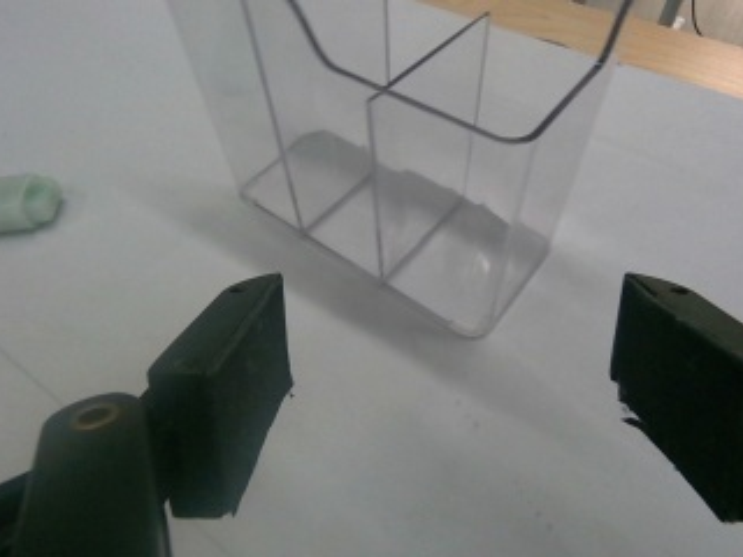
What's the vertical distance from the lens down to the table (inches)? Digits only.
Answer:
6.2
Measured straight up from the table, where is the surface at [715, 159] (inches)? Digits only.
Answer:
0.0
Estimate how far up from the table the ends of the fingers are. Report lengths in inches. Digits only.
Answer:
2.5
